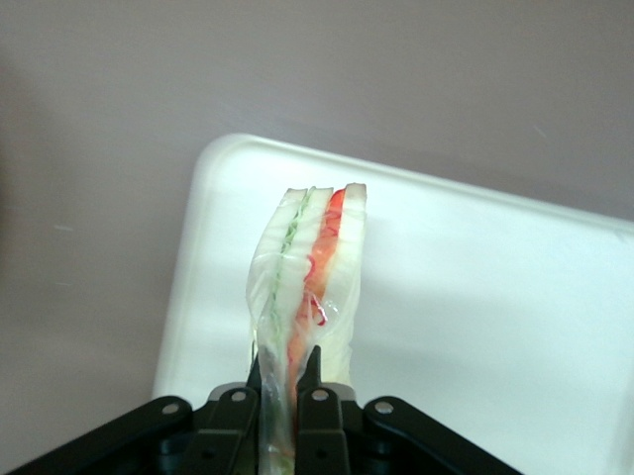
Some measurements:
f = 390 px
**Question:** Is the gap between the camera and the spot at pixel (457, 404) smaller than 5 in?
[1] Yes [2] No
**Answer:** 2

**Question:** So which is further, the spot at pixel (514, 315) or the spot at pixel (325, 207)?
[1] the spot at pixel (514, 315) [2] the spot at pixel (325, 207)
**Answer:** 1

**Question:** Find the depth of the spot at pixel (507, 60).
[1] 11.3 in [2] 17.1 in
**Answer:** 1

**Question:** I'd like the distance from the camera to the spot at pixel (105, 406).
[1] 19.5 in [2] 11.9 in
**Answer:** 2

